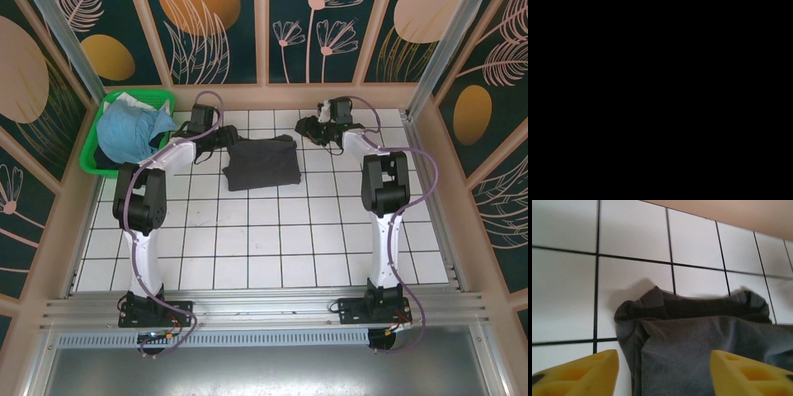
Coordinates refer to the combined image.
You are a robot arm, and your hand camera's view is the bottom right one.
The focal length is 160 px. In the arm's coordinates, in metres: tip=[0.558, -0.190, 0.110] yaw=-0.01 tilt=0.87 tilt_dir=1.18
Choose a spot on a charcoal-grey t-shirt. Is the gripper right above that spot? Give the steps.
Charcoal-grey t-shirt: pixel (695, 339)
Where the gripper would land: (631, 355)
Gap right in the image ≈ 0.054 m
Gap up in the image ≈ 0.016 m
Image right, in the arm's axes = (cos(yaw), sin(yaw)) = (cos(-0.01), sin(-0.01)) = (1.000, -0.010)
Image up, in the arm's axes = (-sin(yaw), cos(yaw)) = (0.010, 1.000)
Move = gap right × image right + gap up × image up = 0.054 × (1.000, -0.010) + 0.016 × (0.010, 1.000) = (0.054, 0.015) m
New position = tip + move = (0.558, -0.190) + (0.054, 0.015) = (0.612, -0.175) m
Length of the move = √(0.054² + 0.015²) = 0.056 m
Lined up (within 0.02 m)? 0.056 ≥ 0.02, so no
